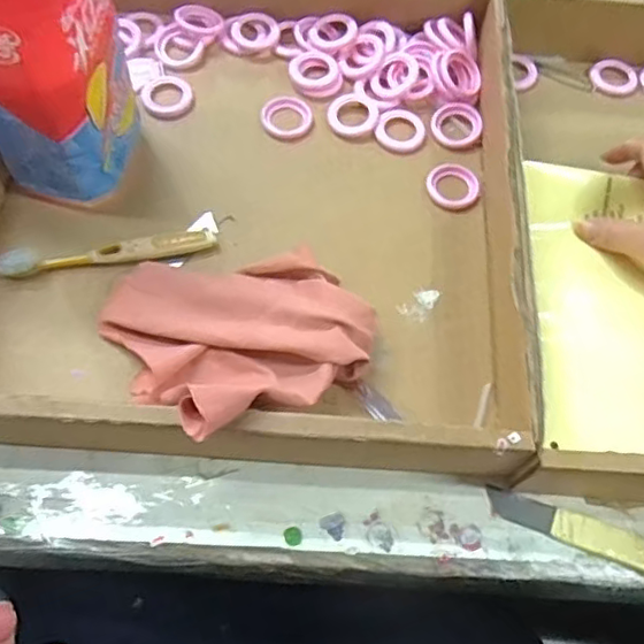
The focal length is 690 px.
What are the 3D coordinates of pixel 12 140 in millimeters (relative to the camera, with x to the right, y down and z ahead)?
(-189, -110, 433)

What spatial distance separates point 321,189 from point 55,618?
0.34 m

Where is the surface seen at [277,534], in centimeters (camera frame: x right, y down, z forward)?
(-2.5, 12.2, 38.8)

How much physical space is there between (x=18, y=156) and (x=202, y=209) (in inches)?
4.64

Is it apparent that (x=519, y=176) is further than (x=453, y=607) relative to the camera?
No

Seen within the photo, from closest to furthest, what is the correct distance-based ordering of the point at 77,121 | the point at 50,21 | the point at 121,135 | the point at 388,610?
the point at 50,21 → the point at 77,121 → the point at 121,135 → the point at 388,610

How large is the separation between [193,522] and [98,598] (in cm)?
13.2

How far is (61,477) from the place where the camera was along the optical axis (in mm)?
396

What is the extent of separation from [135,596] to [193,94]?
1.210 feet

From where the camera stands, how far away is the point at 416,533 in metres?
0.39

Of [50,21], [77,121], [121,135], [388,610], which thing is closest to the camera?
[50,21]

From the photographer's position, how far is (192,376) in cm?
41.7

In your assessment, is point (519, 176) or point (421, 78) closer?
point (519, 176)

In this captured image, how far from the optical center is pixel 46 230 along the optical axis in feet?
1.51

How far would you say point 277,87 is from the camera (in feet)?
1.76

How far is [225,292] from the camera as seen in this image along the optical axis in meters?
0.44

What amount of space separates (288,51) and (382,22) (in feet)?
0.25

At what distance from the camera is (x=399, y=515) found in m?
0.40

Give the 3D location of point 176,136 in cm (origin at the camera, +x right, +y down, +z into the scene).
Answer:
(-10.5, -13.4, 51.4)

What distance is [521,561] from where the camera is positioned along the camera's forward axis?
1.274ft

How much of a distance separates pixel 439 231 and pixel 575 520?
212 millimetres

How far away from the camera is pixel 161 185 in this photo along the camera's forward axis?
1.604 ft
